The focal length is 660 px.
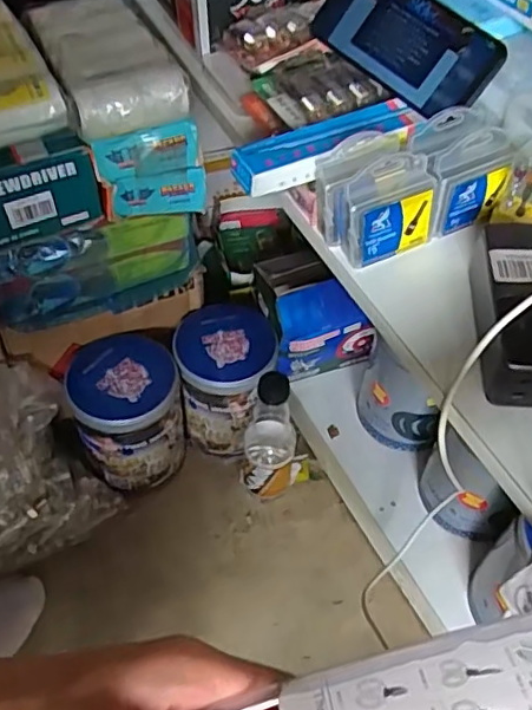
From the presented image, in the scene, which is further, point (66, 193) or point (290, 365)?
point (290, 365)

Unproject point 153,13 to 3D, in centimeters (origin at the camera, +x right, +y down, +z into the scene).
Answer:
(-12.8, -39.1, 76.9)

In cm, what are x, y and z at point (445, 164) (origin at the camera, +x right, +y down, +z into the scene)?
(13.9, -14.6, 50.8)

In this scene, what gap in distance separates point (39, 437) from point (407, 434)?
0.40 metres

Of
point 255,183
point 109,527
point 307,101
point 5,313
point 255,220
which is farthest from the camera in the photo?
point 255,220

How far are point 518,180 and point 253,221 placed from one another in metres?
0.46

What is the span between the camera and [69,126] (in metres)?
0.54

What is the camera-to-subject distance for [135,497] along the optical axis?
775 mm

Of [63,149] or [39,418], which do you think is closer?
[63,149]

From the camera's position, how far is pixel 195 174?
601 millimetres

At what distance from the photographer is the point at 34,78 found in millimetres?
528

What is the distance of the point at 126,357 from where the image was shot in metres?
0.71

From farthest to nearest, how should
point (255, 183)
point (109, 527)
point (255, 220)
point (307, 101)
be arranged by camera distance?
1. point (255, 220)
2. point (109, 527)
3. point (307, 101)
4. point (255, 183)

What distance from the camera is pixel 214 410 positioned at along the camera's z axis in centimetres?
73.5

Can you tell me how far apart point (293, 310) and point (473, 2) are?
0.33m

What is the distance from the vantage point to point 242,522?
77.2 centimetres

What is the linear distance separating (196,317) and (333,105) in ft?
0.96

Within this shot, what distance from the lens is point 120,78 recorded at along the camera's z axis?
542 mm

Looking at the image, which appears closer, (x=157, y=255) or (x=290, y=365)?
(x=157, y=255)

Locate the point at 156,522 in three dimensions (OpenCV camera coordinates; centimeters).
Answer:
(-12.6, 19.4, 76.5)

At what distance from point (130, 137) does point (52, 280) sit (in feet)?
0.53

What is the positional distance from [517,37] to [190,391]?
1.498ft

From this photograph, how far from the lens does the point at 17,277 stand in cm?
61.4
